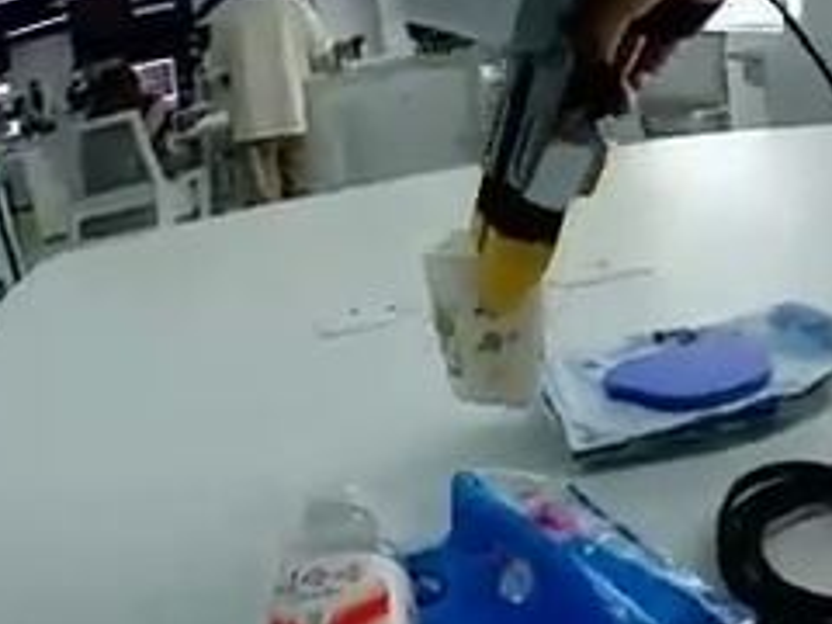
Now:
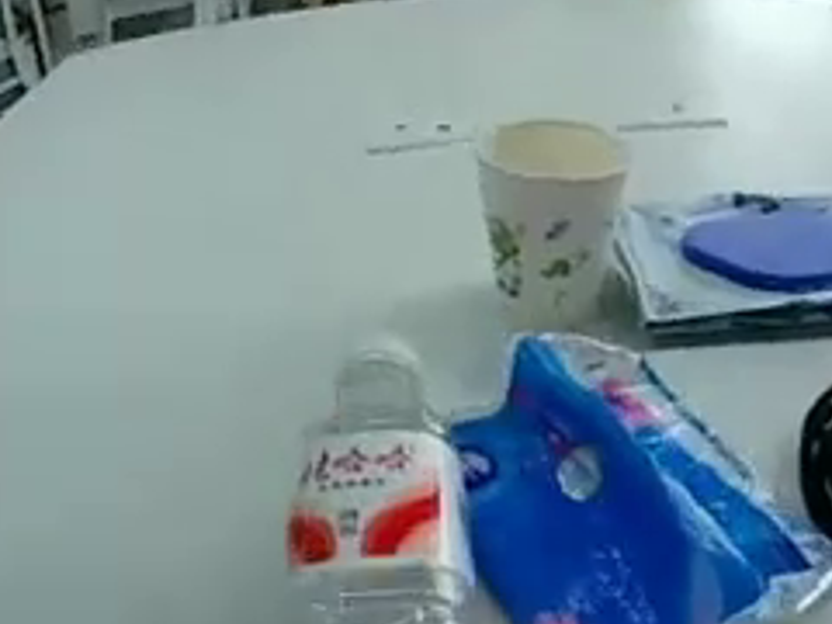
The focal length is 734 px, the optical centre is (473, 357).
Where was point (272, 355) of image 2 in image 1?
[248, 512]
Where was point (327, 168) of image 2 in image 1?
[288, 350]
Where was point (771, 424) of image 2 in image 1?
[688, 521]
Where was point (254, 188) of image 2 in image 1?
[225, 372]
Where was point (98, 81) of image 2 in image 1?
[75, 275]
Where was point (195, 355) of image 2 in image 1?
[181, 516]
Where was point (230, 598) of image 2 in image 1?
out of view
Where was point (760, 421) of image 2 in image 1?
[679, 520]
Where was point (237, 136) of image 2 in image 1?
[206, 327]
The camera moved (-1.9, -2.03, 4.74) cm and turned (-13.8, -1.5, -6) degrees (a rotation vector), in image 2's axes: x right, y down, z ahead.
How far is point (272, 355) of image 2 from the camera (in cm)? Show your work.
Match in image 1: (248, 512)
Lens distortion: too large to triangulate
Estimated depth ≈ 34.0 cm
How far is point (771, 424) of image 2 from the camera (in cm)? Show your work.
Match in image 1: (688, 521)
Lens distortion: too large to triangulate
Estimated depth ≈ 28.9 cm
